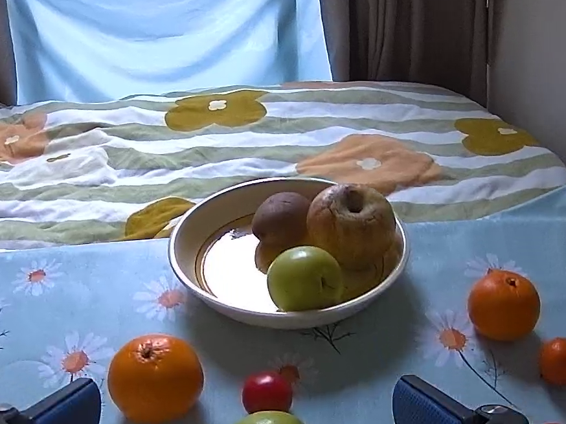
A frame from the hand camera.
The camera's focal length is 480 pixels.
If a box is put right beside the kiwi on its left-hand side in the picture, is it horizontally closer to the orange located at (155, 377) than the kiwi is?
yes

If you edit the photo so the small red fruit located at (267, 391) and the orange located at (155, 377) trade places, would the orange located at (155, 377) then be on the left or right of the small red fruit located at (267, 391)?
right

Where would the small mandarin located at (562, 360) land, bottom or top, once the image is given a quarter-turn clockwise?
bottom

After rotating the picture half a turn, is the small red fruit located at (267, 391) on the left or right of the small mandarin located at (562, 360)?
right

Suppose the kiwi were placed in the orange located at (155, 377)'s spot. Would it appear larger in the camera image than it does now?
yes

